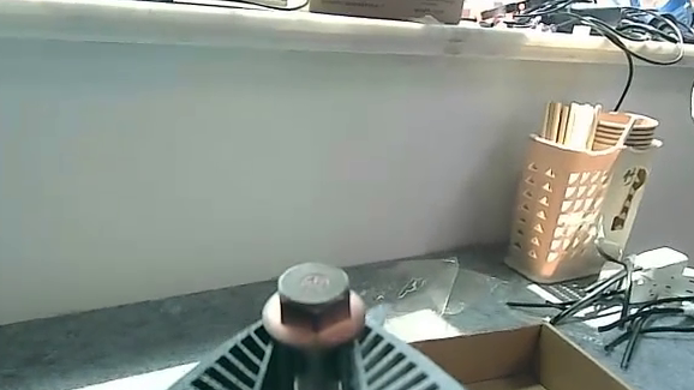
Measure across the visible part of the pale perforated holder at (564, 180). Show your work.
Real size ≈ 15.5 cm
Edge pixels: (550, 282), (571, 149)
Size in pixels = √((571 - 550)² + (282 - 149)²) = 135 px
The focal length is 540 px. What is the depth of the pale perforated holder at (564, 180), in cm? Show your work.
Distance from the camera = focal length · real size / size in pixels = 540 · 15.5 / 135 = 62.0 cm
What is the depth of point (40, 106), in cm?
42.4
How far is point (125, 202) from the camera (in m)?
0.484
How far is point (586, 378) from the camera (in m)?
0.408
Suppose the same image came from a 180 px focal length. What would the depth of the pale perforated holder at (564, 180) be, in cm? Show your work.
Distance from the camera = focal length · real size / size in pixels = 180 · 15.5 / 135 = 20.7 cm
